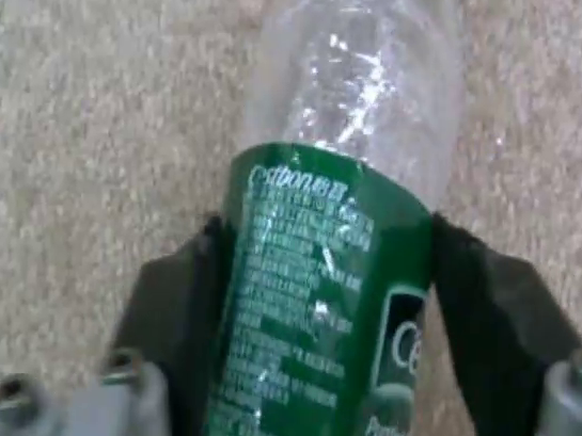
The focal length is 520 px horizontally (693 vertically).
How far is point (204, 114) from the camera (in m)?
0.16
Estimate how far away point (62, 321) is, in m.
0.15
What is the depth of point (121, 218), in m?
0.15
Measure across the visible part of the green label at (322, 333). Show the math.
Physical size ≈ 4.8 cm
Edge pixels: (222, 321), (418, 346)
Apparent size = √((418 - 222)² + (346 - 321)²) = 198 px
